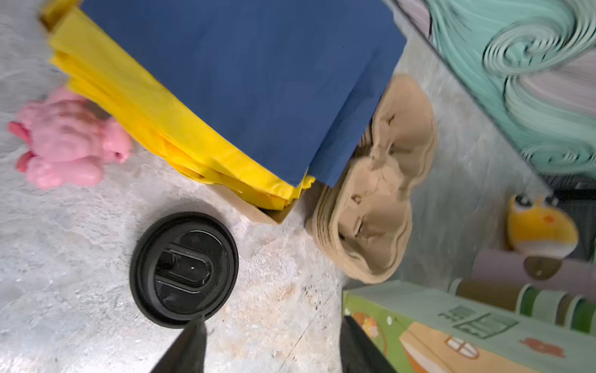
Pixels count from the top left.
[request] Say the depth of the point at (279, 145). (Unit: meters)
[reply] 0.225 m.
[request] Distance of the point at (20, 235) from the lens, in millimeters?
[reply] 163 mm.
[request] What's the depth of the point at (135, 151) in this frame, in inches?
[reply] 8.0 in.
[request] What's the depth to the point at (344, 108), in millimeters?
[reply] 248 mm.
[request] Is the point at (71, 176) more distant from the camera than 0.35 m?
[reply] No.
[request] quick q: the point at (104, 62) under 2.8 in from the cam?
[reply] No.
